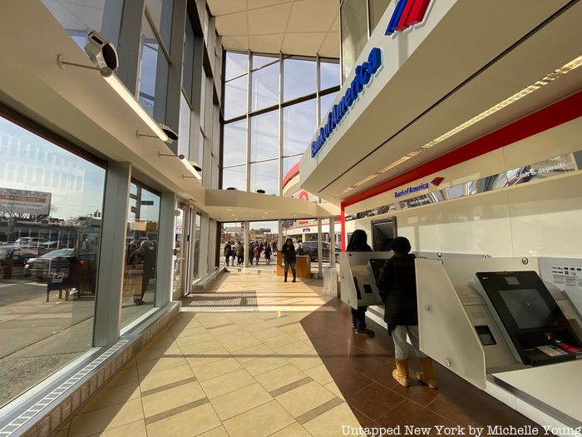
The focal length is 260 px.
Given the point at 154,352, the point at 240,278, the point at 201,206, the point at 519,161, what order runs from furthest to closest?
1. the point at 240,278
2. the point at 201,206
3. the point at 154,352
4. the point at 519,161

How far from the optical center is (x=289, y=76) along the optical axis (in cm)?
1104

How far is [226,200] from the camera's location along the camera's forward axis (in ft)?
25.2

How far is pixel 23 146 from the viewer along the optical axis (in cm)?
201

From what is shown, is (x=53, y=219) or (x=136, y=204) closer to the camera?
(x=53, y=219)

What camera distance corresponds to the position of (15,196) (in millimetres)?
1945

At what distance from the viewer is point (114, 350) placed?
8.97 ft

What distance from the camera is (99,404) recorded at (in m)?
2.17

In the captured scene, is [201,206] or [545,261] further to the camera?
[201,206]

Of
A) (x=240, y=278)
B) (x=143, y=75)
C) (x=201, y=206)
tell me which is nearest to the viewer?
(x=143, y=75)

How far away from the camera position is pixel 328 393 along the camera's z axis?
231 cm

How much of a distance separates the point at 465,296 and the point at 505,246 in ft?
3.78

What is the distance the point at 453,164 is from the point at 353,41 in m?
2.47

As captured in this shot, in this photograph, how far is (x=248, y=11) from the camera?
28.1 feet

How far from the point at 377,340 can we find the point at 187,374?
2432 millimetres

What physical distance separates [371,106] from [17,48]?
2332 millimetres

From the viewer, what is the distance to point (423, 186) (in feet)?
12.1

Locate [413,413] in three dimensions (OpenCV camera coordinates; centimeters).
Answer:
(97, 153, 204)

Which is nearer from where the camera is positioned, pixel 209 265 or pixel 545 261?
pixel 545 261

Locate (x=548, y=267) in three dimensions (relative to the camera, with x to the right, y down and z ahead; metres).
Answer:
(2.00, 0.38, 2.01)

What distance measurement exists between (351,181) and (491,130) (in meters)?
2.50

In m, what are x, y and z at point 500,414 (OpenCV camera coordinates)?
(1.65, 1.55, 2.04)

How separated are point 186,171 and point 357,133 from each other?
11.4 ft
